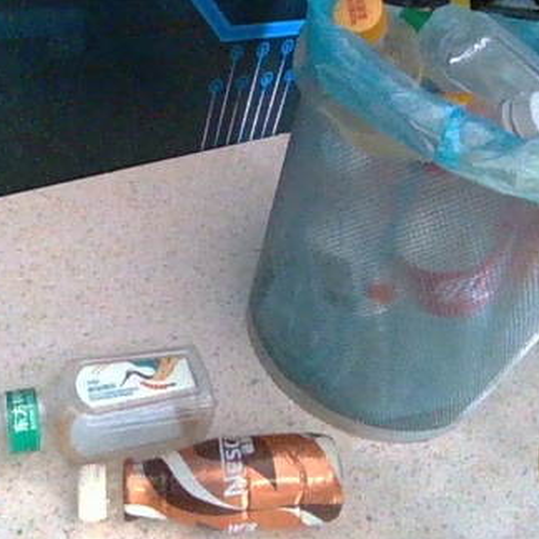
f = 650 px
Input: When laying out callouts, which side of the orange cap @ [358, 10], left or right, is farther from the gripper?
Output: right
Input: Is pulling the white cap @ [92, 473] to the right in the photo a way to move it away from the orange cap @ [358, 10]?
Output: no
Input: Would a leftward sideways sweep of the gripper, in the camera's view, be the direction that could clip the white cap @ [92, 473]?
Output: yes
